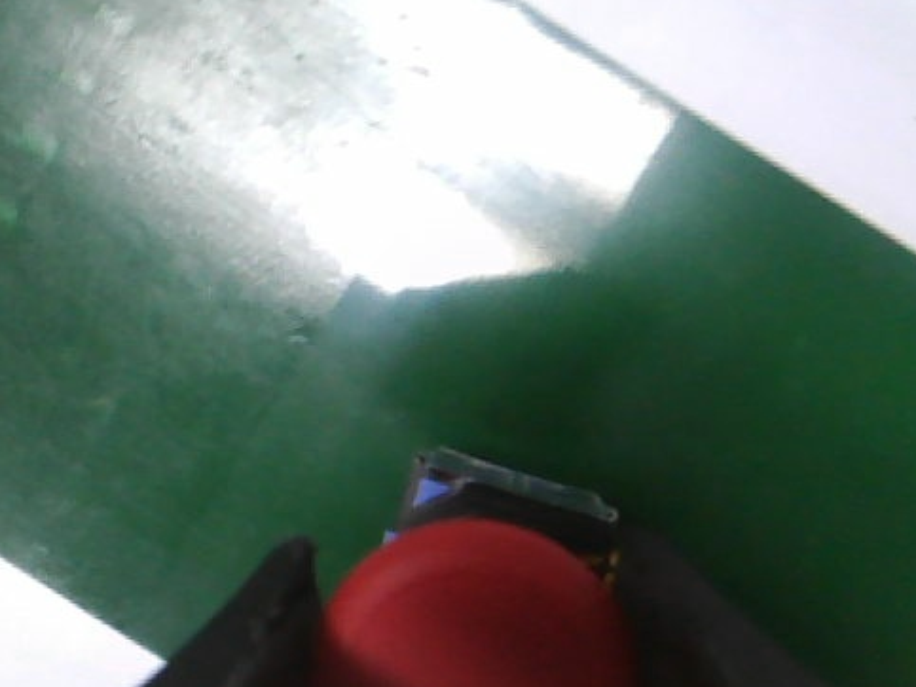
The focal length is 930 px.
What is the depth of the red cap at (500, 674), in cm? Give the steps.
Actual span ~ 3.2 cm
Edges: (315, 674), (634, 674)
Apparent span = 634 - 315 = 319 px
Distance from the camera = focal length * actual span / apparent span = 930 * 3.2 / 319 = 9.3 cm
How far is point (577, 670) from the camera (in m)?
0.091
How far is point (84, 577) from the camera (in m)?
0.189
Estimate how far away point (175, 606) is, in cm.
18.8
